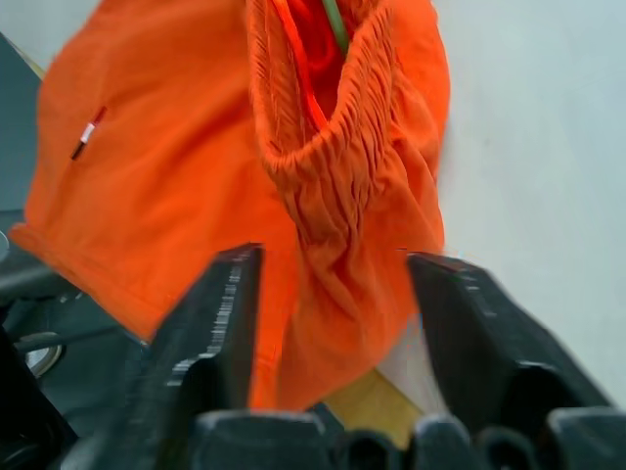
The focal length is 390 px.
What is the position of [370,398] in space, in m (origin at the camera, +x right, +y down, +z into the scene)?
(0.033, 0.086, 0.201)

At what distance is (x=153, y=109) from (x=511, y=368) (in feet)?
0.76

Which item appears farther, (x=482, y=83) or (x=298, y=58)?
(x=482, y=83)

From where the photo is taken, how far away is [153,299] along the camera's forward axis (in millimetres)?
191

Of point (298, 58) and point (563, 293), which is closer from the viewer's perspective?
point (298, 58)

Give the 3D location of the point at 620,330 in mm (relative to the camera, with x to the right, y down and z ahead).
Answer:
(176, 54, 215)

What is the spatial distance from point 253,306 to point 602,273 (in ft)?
0.77

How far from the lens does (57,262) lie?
0.21 m

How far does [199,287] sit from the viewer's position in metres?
0.07

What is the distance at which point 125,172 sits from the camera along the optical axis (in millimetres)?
217

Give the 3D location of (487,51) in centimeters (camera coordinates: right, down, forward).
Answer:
(12.6, -12.9, 26.8)

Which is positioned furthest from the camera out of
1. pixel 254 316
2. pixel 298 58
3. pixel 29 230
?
pixel 29 230

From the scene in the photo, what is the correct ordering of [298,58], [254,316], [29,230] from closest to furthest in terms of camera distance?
1. [254,316]
2. [298,58]
3. [29,230]

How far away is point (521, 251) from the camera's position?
227 millimetres

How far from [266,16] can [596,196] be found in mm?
226

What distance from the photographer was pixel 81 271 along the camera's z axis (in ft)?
0.67

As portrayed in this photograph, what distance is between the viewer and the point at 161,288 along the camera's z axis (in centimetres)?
19.2

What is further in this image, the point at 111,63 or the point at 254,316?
the point at 111,63

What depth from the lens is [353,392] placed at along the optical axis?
20.1 centimetres

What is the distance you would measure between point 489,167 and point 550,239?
56 millimetres

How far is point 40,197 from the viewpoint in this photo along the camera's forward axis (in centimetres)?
22.4

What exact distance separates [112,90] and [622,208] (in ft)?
1.06

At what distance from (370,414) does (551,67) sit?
0.855 feet
